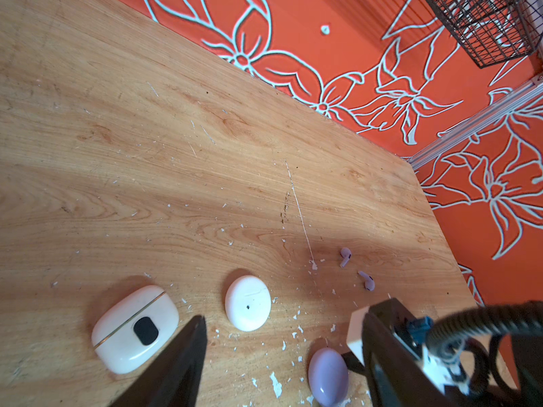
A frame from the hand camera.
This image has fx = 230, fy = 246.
**Question:** What distance is the spot at pixel <221, 218> from the camera at in mm?
**Answer:** 283mm

**Question:** depth check: the spot at pixel <409, 165> vs the spot at pixel <35, 342>, which is farther
**Answer:** The spot at pixel <409, 165>

**Question:** Farther one, the spot at pixel <198, 313> or the spot at pixel <35, 379>?
**Answer:** The spot at pixel <198, 313>

